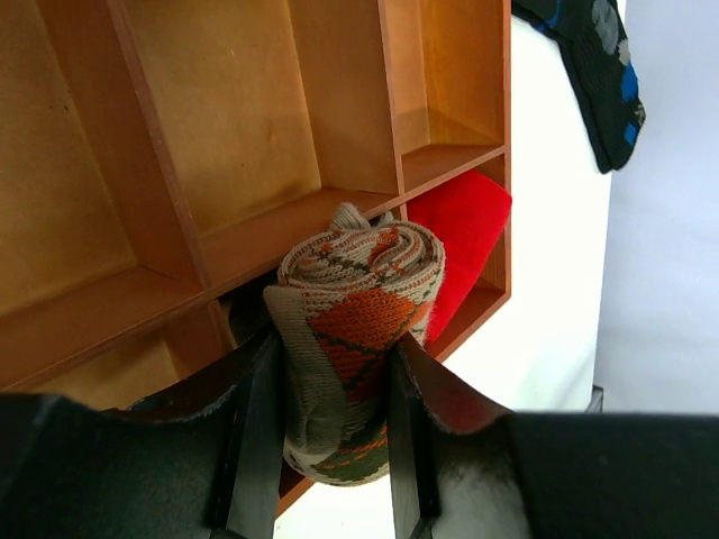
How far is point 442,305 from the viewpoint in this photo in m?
0.201

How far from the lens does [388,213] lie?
164mm

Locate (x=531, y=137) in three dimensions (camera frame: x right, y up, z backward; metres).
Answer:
(0.134, 0.104, -0.337)

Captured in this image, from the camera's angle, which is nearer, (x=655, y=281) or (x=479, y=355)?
(x=479, y=355)

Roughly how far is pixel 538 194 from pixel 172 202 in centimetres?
33.0

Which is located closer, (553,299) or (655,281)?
(553,299)

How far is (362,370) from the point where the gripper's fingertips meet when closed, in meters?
0.033

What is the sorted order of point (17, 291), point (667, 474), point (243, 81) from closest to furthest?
point (667, 474)
point (17, 291)
point (243, 81)

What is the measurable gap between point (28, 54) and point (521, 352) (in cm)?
40.6

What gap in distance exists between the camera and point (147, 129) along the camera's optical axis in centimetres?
10.0

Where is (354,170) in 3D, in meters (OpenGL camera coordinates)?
(-0.001, 0.041, -0.178)

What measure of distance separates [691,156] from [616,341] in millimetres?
279

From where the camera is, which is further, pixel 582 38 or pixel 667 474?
pixel 582 38

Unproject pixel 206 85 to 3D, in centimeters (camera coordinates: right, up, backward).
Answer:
(-5.1, 6.3, -14.8)

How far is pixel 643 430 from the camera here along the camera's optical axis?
33 mm

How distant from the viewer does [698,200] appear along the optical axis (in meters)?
0.498

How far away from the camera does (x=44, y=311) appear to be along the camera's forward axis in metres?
0.119

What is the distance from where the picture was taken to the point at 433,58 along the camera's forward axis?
223mm

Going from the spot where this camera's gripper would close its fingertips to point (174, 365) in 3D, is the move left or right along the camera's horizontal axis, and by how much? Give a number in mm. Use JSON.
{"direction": "left", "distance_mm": 61}

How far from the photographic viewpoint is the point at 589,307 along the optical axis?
0.548m

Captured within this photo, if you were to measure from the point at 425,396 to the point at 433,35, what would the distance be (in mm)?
198

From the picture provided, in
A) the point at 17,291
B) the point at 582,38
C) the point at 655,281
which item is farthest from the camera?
the point at 655,281

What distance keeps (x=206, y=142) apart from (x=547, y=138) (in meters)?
0.299

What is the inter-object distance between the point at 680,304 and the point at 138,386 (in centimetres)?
63.6

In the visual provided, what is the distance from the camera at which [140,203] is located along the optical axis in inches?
4.72

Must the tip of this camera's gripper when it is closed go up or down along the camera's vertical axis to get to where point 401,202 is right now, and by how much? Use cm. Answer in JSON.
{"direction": "up", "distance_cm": 4.4}

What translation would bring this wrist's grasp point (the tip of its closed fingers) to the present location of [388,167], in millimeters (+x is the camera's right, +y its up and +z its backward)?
(17, 57, -17)
